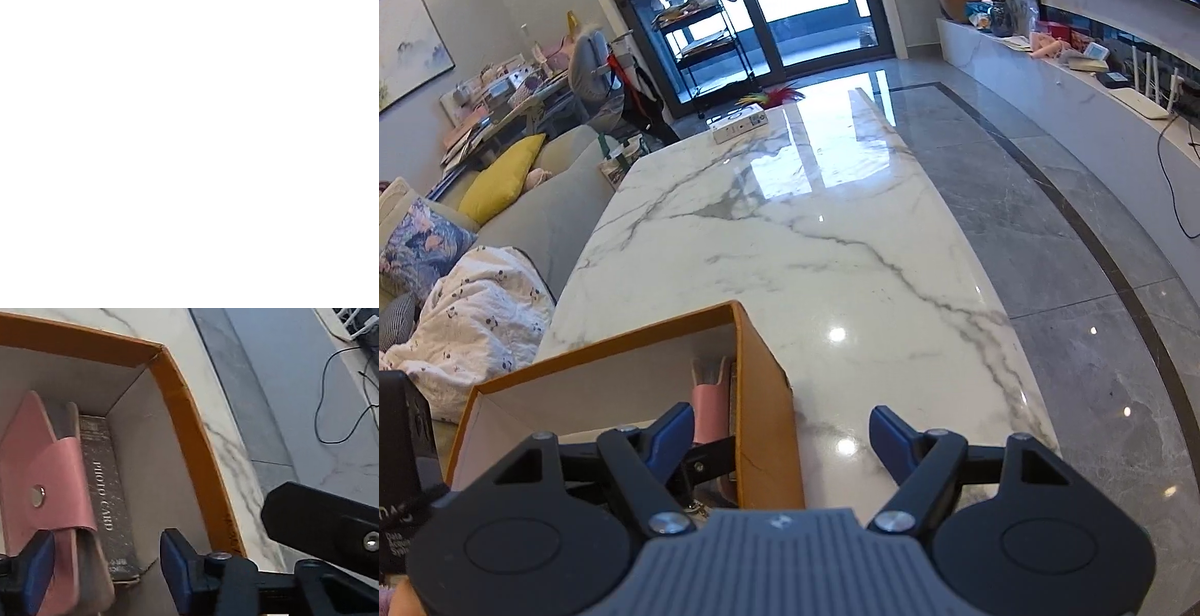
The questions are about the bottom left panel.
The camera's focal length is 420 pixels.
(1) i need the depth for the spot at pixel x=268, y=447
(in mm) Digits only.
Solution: 1225
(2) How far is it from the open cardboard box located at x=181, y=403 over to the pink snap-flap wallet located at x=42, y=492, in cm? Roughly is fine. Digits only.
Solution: 7
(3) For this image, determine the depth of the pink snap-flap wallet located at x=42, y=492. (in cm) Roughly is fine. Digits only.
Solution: 18
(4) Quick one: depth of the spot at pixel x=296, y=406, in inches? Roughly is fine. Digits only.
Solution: 49
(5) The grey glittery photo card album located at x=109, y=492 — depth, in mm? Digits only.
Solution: 203
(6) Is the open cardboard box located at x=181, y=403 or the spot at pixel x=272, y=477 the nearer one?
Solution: open cardboard box located at x=181, y=403
